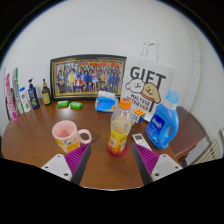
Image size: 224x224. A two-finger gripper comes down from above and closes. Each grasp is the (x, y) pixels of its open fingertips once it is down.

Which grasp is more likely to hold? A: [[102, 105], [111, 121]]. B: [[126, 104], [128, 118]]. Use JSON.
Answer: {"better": "B", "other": "misses"}

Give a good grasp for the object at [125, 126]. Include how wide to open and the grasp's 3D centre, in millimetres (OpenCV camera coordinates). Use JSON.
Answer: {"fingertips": [[110, 106], [136, 116]], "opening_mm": 75, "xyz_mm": [26, -1, 224]}

